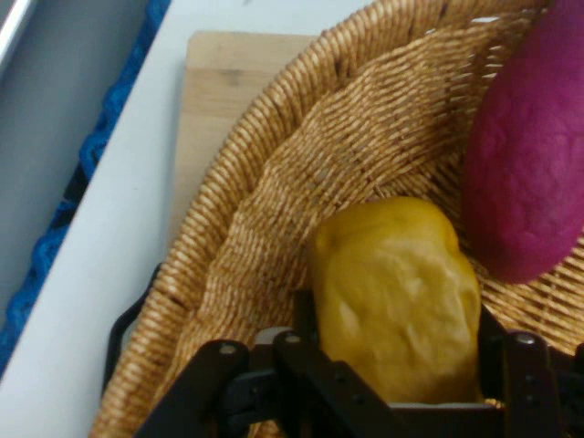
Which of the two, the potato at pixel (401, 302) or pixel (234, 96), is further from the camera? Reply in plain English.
It would be pixel (234, 96).

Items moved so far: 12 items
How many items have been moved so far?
So far, 12 items have been moved.

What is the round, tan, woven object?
It is a wicker-style basket.

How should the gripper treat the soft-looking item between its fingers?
Grip gently, without squeezing hard.

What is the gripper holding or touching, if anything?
The gripper has a wrinkled, yellow, blocky object between its fingers.

